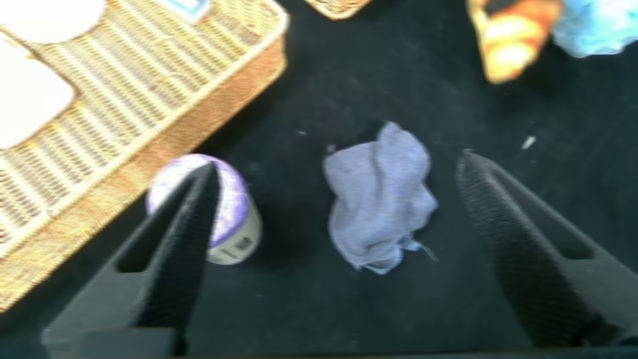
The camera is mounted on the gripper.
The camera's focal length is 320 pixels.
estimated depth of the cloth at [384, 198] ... 10.4 inches
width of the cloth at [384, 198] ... 3.5 inches
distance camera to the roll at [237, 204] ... 8.0 inches
